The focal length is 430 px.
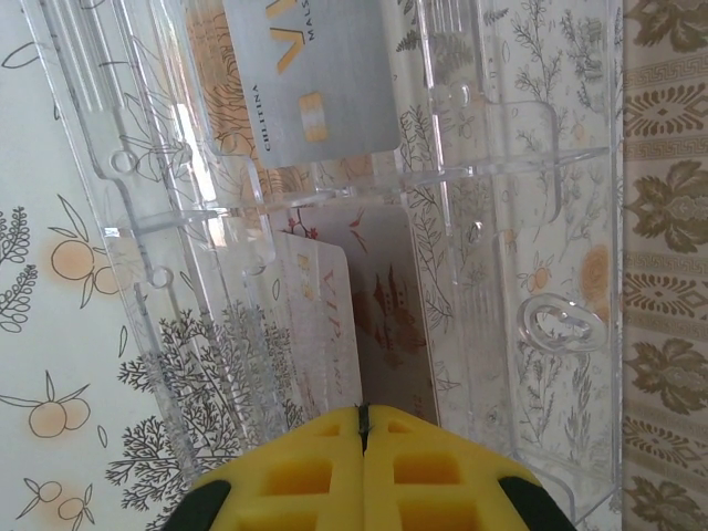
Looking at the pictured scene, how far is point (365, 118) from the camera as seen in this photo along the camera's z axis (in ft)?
0.313

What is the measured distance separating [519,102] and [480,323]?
12.1 centimetres

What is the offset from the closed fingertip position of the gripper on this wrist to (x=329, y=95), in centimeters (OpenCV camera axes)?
(-0.8, -7.5, 0.7)

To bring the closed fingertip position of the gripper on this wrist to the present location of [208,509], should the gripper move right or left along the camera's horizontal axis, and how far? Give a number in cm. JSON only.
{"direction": "left", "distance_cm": 2.1}

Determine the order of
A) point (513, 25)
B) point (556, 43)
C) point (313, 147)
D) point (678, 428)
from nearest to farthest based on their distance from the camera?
point (313, 147)
point (513, 25)
point (556, 43)
point (678, 428)

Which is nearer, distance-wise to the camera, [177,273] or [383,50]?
[383,50]

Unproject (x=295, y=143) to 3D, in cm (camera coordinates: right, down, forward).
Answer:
(-1.6, -3.2, 11.4)

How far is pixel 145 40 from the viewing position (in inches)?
5.04

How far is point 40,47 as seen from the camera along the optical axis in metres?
0.115

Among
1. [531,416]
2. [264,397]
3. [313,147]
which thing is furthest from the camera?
[531,416]

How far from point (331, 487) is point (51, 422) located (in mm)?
110

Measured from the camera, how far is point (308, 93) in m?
0.105

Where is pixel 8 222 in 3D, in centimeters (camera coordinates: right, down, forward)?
(-9.4, -1.1, 11.6)

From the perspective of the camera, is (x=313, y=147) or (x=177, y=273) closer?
(x=313, y=147)

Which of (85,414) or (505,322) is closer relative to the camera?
(85,414)

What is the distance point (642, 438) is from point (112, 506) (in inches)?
17.13

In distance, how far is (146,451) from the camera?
14.4 centimetres

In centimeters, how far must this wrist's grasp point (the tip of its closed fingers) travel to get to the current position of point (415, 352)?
2.3

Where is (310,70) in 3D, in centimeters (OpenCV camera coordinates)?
(-1.1, -4.6, 10.2)

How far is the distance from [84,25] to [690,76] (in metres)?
0.356

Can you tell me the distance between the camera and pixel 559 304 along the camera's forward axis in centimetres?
28.0

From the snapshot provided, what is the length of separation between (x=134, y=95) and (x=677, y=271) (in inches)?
14.97

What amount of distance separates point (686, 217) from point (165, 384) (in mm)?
362

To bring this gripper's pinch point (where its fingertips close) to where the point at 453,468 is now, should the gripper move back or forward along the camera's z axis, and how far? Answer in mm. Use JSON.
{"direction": "back", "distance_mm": 23}

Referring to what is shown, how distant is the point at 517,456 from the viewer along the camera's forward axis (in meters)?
0.274

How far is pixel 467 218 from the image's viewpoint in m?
0.218

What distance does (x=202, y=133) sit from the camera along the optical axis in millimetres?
141
